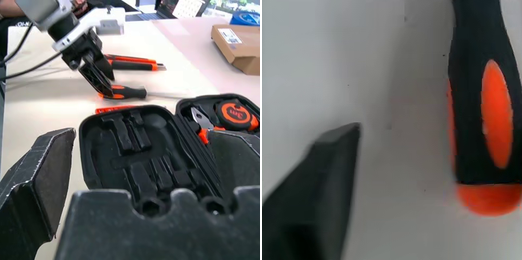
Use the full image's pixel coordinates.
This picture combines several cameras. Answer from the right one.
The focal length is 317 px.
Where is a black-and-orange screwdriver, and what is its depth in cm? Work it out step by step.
Position in the image: (482, 101)
Edge pixels: (448, 71), (516, 68)
Apparent size = √((516 − 448)² + (71 − 68)²) = 68 px
Physical size ≈ 2.0 cm
Depth = focal length × physical size / apparent size = 317 × 2.0 / 68 = 9.3 cm
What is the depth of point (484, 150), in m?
0.091
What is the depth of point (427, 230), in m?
0.102
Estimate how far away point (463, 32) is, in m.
0.098
